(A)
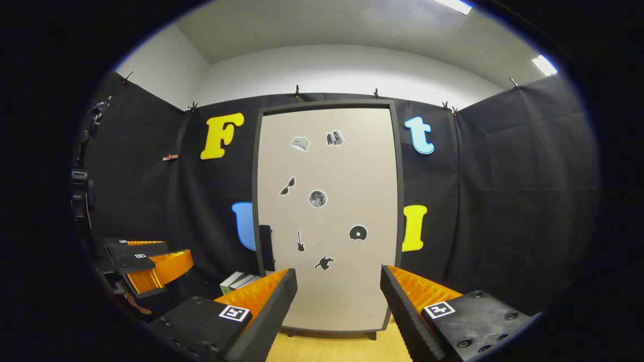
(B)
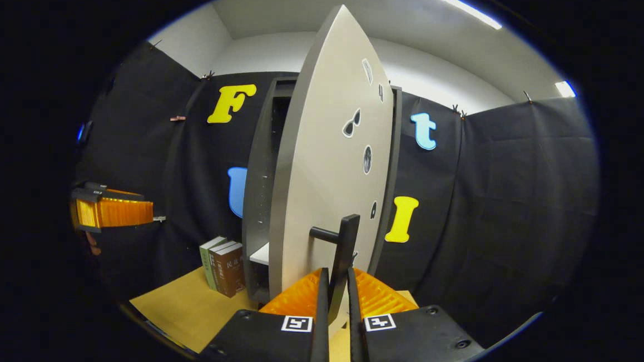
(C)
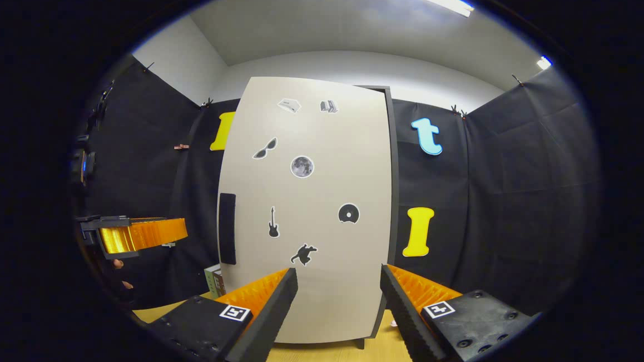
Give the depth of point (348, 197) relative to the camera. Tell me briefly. Around 35.6 cm.
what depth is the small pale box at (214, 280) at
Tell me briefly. Estimated at 52.3 cm.
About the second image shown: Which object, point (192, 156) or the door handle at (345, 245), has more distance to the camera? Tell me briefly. Point (192, 156), by depth.
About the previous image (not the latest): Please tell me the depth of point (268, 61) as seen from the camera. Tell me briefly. Its depth is about 89.8 cm.
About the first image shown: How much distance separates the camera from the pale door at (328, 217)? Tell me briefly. Close to 45.5 cm.
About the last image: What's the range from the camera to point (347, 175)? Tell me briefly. Roughly 36.5 cm from the viewpoint.
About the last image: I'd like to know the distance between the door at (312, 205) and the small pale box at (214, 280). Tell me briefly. It's about 61.8 cm.
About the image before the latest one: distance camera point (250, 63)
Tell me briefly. Depth: 89.4 cm.
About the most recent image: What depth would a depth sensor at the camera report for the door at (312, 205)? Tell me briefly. I'd estimate 34.5 cm.
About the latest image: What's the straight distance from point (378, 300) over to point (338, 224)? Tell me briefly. roughly 23.4 cm
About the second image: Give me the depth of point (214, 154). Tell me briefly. Somewhere near 83.2 cm.
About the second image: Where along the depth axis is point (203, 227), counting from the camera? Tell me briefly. 80.3 cm from the camera.
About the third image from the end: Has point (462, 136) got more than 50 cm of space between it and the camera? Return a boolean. True
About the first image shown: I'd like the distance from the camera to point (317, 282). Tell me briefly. Maybe 44.4 cm.
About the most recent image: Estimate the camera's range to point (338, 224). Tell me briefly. Looks like 34.2 cm.
